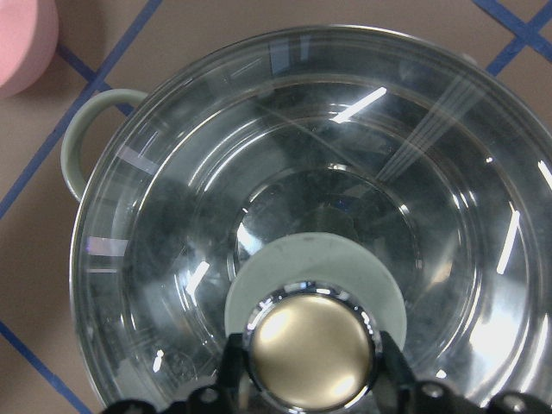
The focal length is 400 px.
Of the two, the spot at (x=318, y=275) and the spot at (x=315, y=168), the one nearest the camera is the spot at (x=318, y=275).
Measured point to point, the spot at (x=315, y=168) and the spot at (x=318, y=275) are 5 inches apart.
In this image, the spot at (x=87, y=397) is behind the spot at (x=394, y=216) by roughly 4 inches.
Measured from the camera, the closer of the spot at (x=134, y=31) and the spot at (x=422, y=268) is the spot at (x=422, y=268).
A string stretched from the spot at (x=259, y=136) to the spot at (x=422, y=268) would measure 5 inches.
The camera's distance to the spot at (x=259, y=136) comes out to 9 inches.
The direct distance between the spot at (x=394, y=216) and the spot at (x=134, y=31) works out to 10 inches.
